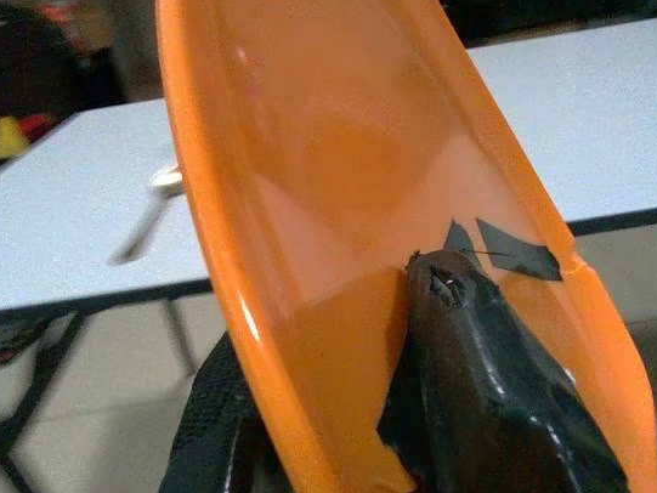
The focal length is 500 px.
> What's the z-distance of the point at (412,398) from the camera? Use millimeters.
83
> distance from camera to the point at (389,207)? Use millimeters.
115
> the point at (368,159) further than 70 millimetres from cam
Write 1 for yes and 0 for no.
1
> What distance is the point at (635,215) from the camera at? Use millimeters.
374
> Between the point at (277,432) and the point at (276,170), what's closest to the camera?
point at (277,432)
